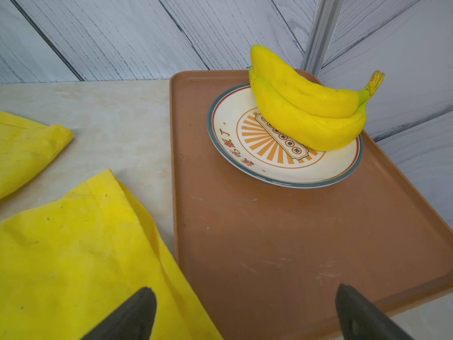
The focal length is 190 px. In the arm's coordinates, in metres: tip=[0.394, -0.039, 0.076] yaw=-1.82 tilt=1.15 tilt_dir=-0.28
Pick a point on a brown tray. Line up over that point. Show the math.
Brown tray: at (302, 235)
Spot straight below the gripper: (247, 306)
Offset right in the image ≈ 0.052 m
Offset up in the image ≈ 0.055 m
Image right, in the arm's axes = (cos(yaw), sin(yaw)) = (cos(-1.82), sin(-1.82)) = (-0.247, -0.969)
Image up, in the arm's axes = (-sin(yaw), cos(yaw)) = (0.969, -0.247)
Move = offset right · image right + offset up · image up = 0.052 · (-0.247, -0.969) + 0.055 · (0.969, -0.247) = (0.040, -0.064) m
Target = tip + move = (0.394, -0.039) + (0.040, -0.064) = (0.434, -0.103) m
Distance to move = √(0.040² + (-0.064)²) = 0.075 m
Already lined up (within 0.02 m)? 0.075 ≥ 0.02, so no
